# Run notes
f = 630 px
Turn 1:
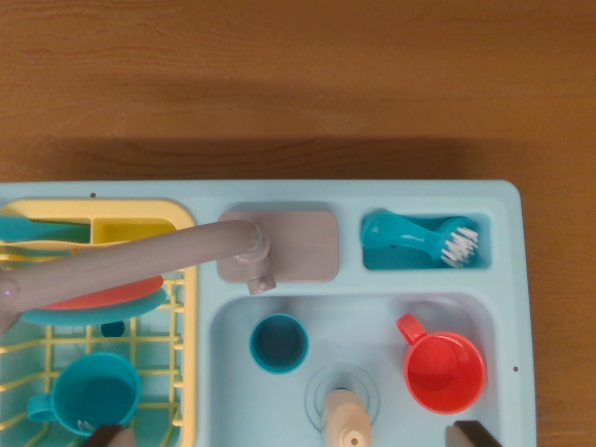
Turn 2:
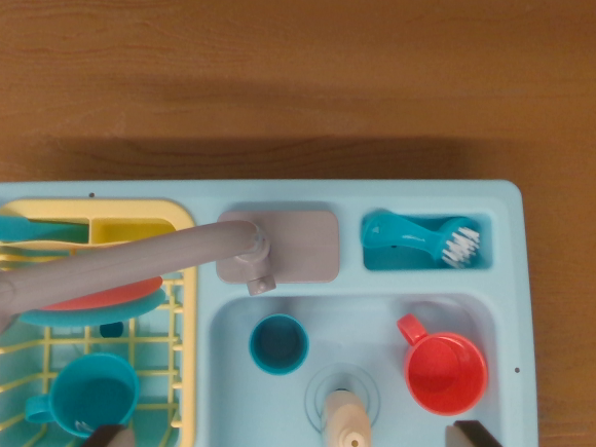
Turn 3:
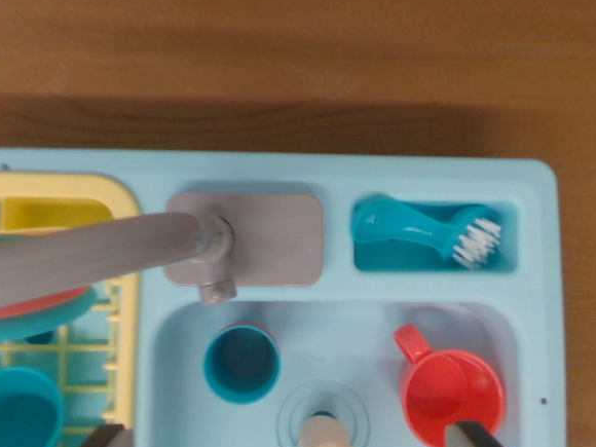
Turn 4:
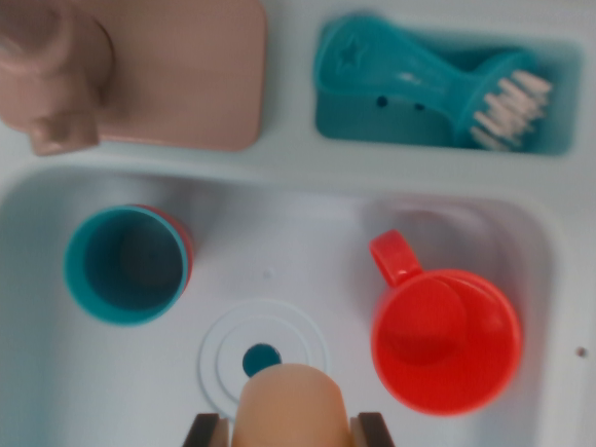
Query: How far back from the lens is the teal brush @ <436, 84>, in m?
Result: 0.23
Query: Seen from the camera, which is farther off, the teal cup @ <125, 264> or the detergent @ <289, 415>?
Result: teal cup
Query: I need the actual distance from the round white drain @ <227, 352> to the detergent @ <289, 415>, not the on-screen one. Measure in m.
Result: 0.15
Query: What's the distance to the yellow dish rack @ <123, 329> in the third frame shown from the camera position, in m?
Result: 0.33
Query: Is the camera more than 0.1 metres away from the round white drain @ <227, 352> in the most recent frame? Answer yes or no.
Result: Yes
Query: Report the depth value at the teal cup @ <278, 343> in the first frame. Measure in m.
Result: 0.49
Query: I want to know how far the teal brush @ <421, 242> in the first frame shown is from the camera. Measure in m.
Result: 0.46
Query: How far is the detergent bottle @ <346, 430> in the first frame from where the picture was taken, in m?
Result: 0.40
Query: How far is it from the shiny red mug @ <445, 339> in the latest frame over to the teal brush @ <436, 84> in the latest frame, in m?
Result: 0.12
